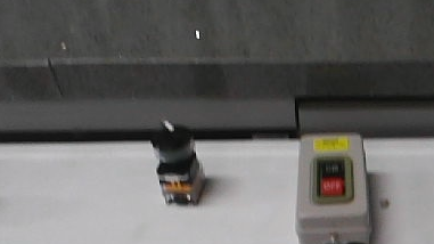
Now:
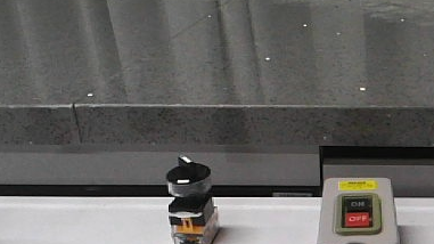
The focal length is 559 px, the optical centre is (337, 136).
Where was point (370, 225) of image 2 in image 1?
[343, 192]
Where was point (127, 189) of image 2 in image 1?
[111, 133]
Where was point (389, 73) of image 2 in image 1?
[360, 8]
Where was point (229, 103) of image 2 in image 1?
[204, 56]
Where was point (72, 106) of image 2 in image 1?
[48, 63]
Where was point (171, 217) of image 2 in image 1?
[160, 179]
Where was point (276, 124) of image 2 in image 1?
[251, 78]
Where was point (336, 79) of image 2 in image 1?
[308, 18]
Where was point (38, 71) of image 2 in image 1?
[1, 9]
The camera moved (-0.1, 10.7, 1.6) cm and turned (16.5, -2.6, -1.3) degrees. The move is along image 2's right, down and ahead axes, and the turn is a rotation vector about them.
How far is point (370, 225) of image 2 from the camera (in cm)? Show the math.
Match in image 1: (343, 192)
Lens distortion: small
Without the rotation = (343, 192) rotated by (-16.5, 2.6, 1.3) degrees = (367, 365)
Disparity in y = 365 − 225 = 140 px
Pixels from centre = 365 − 136 = 229 px
Depth = (focal length × move down − pixels from centre × move ahead) ÷ disparity = (559 × 10.7 − 229 × 1.6) ÷ 140 = (5981.3 − 366.4) ÷ 140 = 5614.9 ÷ 140 = 40.1 cm
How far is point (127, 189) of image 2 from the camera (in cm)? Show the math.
Match in image 1: (111, 133)
Lens distortion: small
Without the rotation = (111, 133) rotated by (-16.5, 2.6, 1.3) degrees = (130, 292)
Disparity in y = 292 − 189 = 103 px
Pixels from centre = 292 − 136 = 156 px
Depth = (focal length × move down − pixels from centre × move ahead) ÷ disparity = (559 × 10.7 − 156 × 1.6) ÷ 103 = (5981.3 − 249.6) ÷ 103 = 5731.7 ÷ 103 = 55.6 cm
